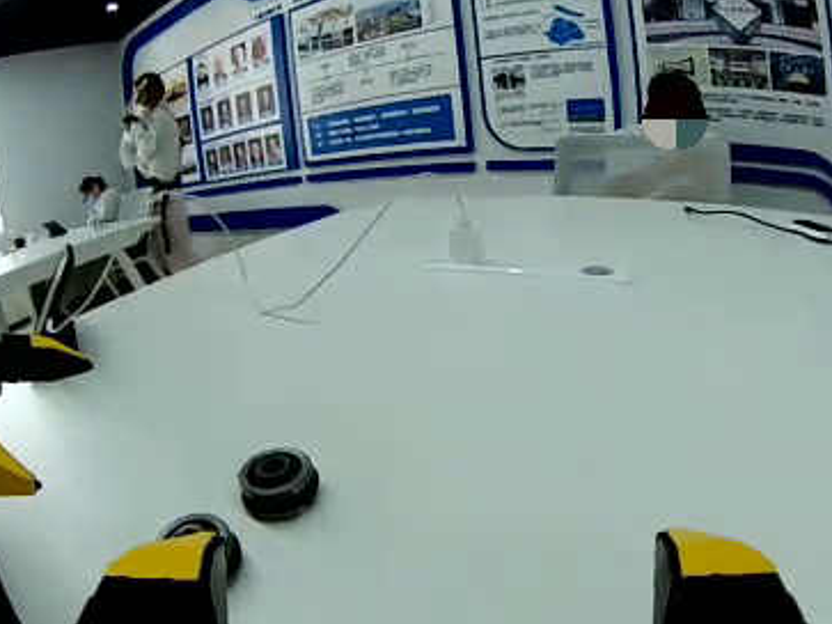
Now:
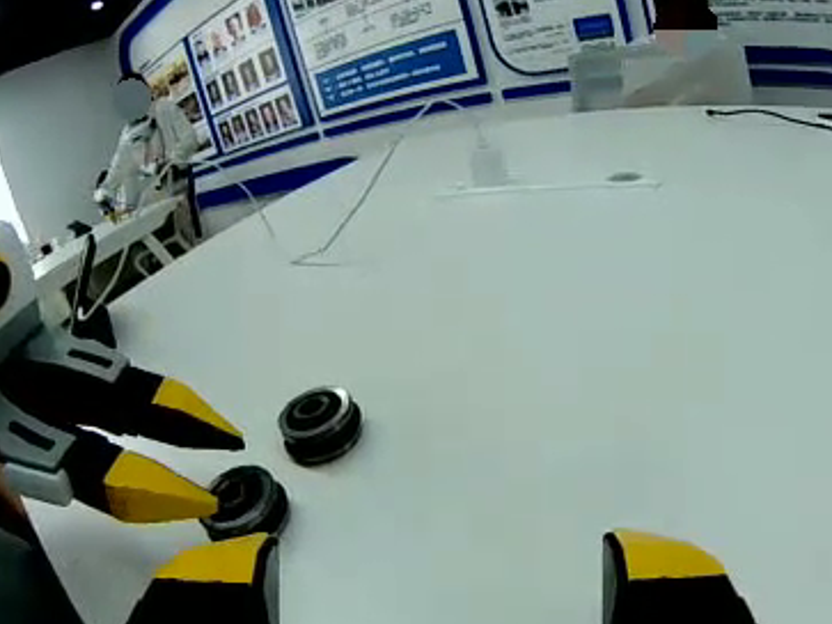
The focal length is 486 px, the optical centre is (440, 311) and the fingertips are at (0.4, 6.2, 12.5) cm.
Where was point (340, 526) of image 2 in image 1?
[295, 586]
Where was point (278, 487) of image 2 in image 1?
[236, 540]
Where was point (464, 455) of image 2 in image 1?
[418, 530]
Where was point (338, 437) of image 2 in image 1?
[295, 498]
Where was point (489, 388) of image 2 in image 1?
[447, 468]
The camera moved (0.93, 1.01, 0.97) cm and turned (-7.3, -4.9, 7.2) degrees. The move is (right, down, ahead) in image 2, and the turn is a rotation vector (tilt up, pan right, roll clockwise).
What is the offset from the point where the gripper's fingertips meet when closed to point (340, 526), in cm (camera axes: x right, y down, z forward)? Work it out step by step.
In image 1: (295, 586)
Lens distortion: too large to triangulate
Depth by eye ~ 19.2 cm
Right of the camera ~ -4.3 cm
Down from the camera ~ 9.2 cm
Offset = (right, down, depth) - fingertips = (-4.3, 9.2, 19.2) - (0.4, 6.2, 12.5) = (-4.7, 3.0, 6.7) cm
Would the fingertips close on that exact spot? no
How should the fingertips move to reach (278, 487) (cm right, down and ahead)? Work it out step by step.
In image 1: (236, 540)
Lens distortion: too large to triangulate
Depth by eye ~ 20.0 cm
Right of the camera ~ -7.3 cm
Down from the camera ~ 7.9 cm
Offset = (right, down, depth) - fingertips = (-7.3, 7.9, 20.0) - (0.4, 6.2, 12.5) = (-7.7, 1.7, 7.5) cm
Would the fingertips close on that exact spot? no
